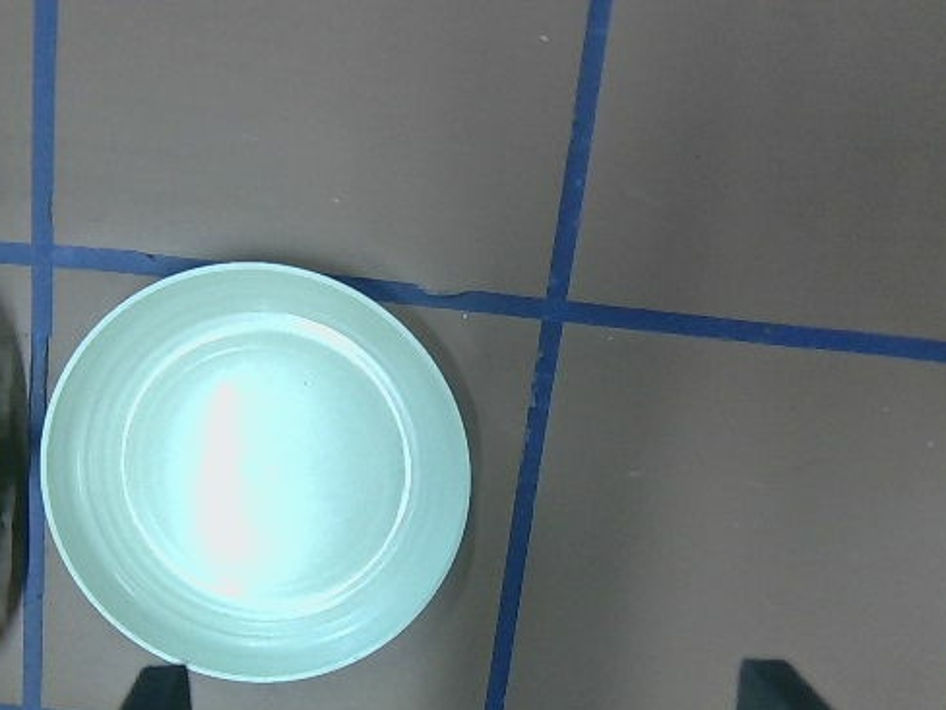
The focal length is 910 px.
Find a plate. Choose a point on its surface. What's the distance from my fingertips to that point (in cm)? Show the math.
Where the fingertips would meet: at (462, 682), depth ≈ 15.9 cm
Plate: at (258, 476), depth ≈ 43.5 cm
Forward = object depth - fingertip depth = 43.5 - 15.9 = 27.6 cm
Right of the fingertips ≈ -7.8 cm
Down from the fingertips ≈ -3.2 cm
Straight-line distance = sqrt(forward^2 + right^2 + down^2) = sqrt(27.6^2 + (-7.8)^2 + (-3.2)^2) = 28.9 cm
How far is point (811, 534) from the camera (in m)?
0.45
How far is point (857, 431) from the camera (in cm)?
43.2
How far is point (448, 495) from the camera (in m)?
0.42
